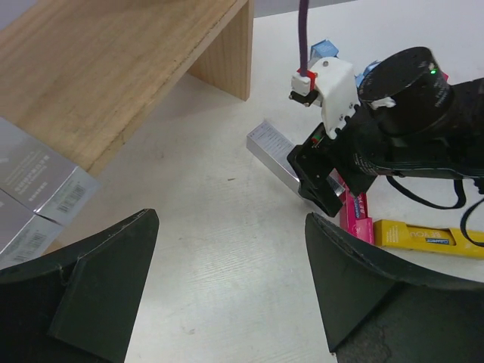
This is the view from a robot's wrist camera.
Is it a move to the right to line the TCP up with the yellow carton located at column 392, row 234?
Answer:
yep
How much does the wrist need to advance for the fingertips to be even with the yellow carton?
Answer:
about 5.3 in
